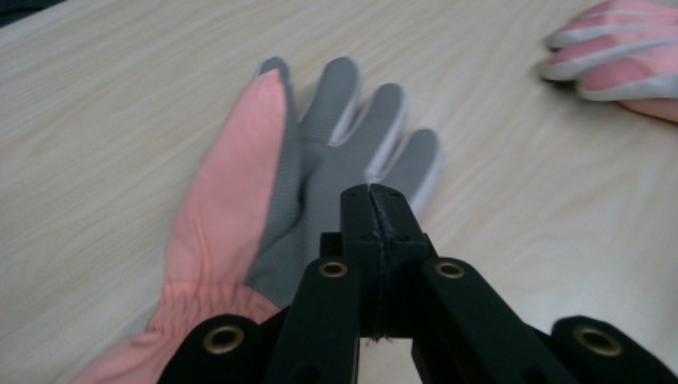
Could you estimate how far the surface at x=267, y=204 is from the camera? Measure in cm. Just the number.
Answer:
15.1
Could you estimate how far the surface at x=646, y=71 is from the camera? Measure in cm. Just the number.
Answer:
19.5
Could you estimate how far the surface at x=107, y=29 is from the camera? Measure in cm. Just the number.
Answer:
25.0
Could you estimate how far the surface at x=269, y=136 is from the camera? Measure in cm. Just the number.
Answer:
15.6
